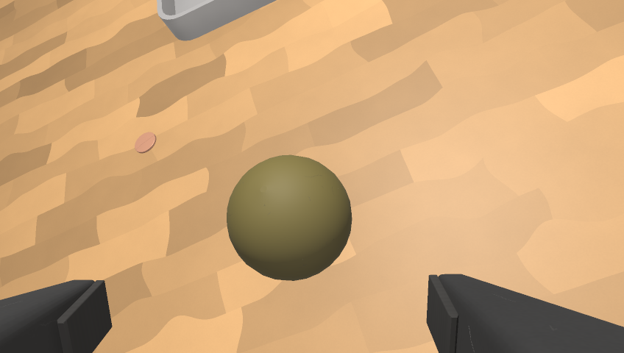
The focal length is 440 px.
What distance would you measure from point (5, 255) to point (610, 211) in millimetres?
413

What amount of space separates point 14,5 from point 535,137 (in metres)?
0.641

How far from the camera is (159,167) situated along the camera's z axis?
1.102ft

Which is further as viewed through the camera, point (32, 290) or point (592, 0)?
point (32, 290)

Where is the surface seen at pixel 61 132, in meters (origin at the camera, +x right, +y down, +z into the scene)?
(-0.229, -0.041, 0.401)

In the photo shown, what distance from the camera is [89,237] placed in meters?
0.325

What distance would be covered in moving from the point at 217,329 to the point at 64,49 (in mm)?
378

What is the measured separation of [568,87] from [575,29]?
0.046m

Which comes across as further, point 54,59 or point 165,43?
point 54,59

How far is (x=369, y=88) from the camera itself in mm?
303

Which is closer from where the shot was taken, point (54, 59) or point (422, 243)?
point (422, 243)

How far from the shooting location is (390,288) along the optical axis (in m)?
0.233

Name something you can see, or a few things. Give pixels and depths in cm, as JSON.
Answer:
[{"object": "ball", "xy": [289, 218], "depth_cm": 20.2}, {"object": "coin", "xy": [145, 143], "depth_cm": 35.2}]

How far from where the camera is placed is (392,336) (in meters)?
0.221

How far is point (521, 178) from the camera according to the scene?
237mm

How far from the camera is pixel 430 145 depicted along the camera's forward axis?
26.6 centimetres

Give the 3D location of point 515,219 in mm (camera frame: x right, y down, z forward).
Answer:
(106, 22, 228)

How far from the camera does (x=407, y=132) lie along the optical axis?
0.906 feet
